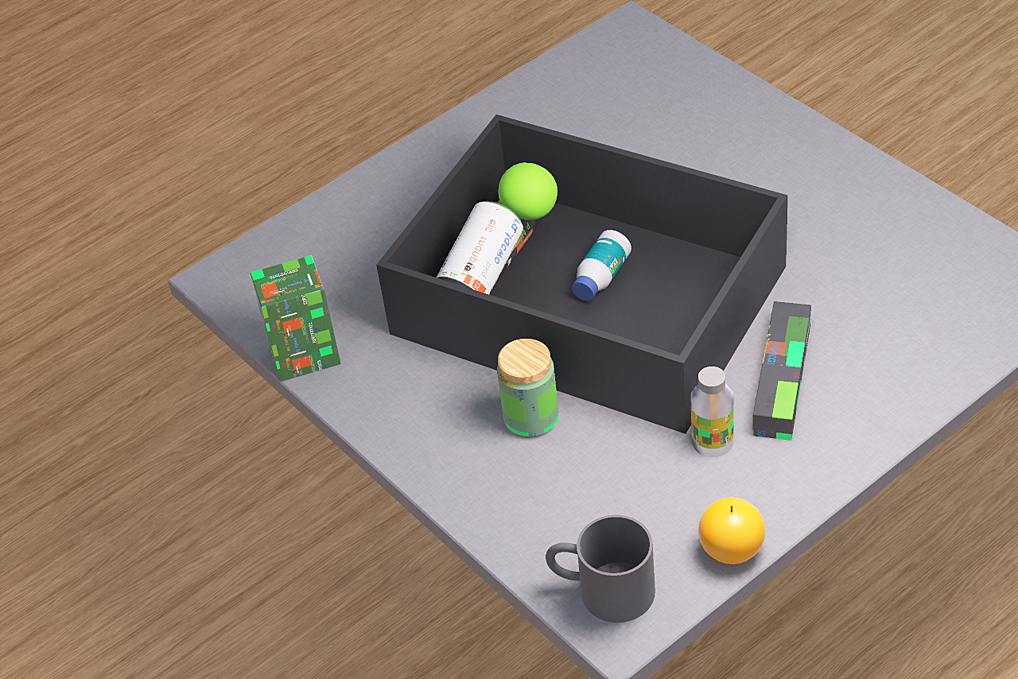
How much distance separates the camera from the mug @ column 611, row 556?
A. 2.04 m
B. 3.67 m
C. 6.63 m
D. 1.13 m
A
I need the actual distance from the mug @ column 611, row 556 to the can @ column 482, row 247, not the on-screen one.
A. 0.71 m
B. 1.19 m
C. 0.26 m
D. 0.43 m
D
What's the straight distance from the bottle @ column 600, row 264 over to the box @ column 782, row 370?
A. 0.13 m
B. 0.59 m
C. 0.06 m
D. 0.28 m
D
Quick one: depth of pixel column 604, row 335?
A. 2.12 m
B. 3.17 m
A
Camera-to-can @ column 482, row 247 range?
A. 1.46 m
B. 2.24 m
C. 3.45 m
B
